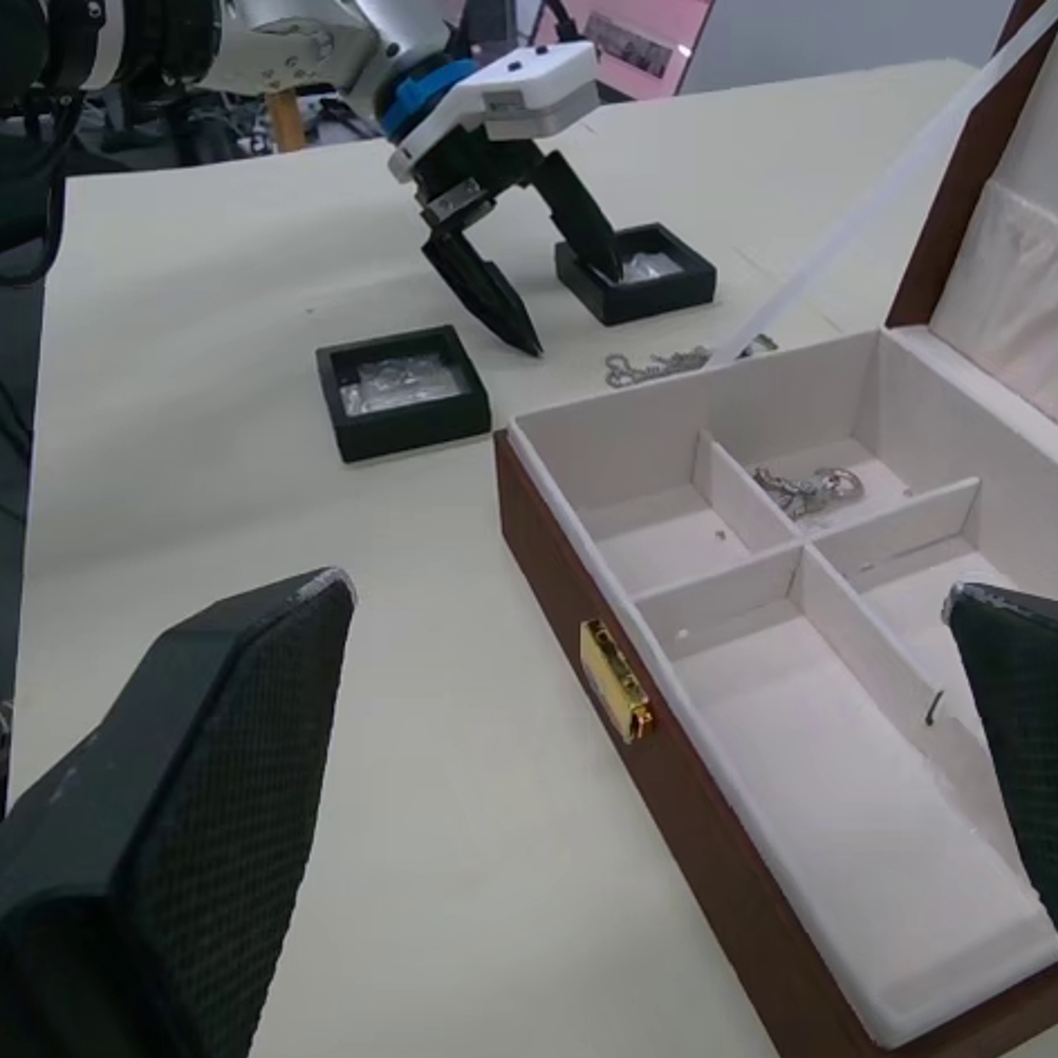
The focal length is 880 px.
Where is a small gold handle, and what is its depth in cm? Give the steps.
Pixel: (619, 693)
Opposite edges: (581, 627), (643, 733)
Size in the image = √((643 − 581)² + (733 − 627)²) = 123 px
True size ≈ 3.5 cm
Depth = focal length × true size / size in the image = 880 × 3.5 / 123 = 25.0 cm
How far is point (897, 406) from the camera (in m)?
0.350
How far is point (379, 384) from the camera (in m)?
0.409
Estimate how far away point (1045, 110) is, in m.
0.302
